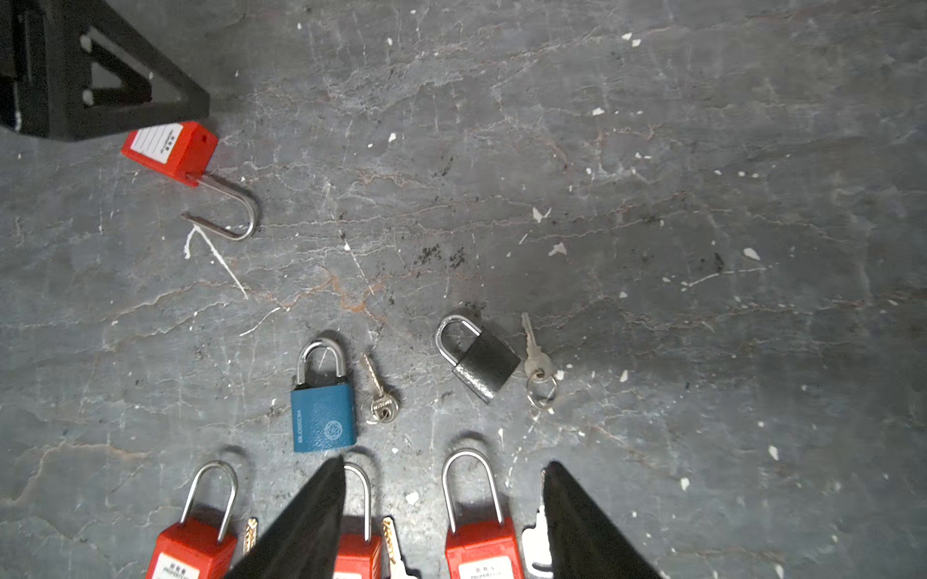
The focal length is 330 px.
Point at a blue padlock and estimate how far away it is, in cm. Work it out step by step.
Position in the image: (323, 405)
Opposite edges: (290, 395), (352, 391)
Apparent size = sqrt((352 - 290)**2 + (395 - 391)**2) = 62 px
Actual size ~ 3.7 cm
Depth = focal length * actual size / apparent size = 330 * 3.7 / 62 = 19.7 cm
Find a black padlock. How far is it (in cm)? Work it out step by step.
Position in the image: (487, 365)
Opposite edges: (454, 374), (490, 334)
Apparent size = sqrt((490 - 454)**2 + (374 - 334)**2) = 54 px
Actual size ~ 3.1 cm
Depth = focal length * actual size / apparent size = 330 * 3.1 / 54 = 18.9 cm
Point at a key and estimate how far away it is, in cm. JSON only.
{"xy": [387, 525], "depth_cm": 19.6}
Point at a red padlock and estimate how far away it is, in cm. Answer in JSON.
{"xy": [481, 545], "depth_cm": 17.1}
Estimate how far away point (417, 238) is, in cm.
21.7
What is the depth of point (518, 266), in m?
0.207
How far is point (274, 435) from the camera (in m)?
0.211
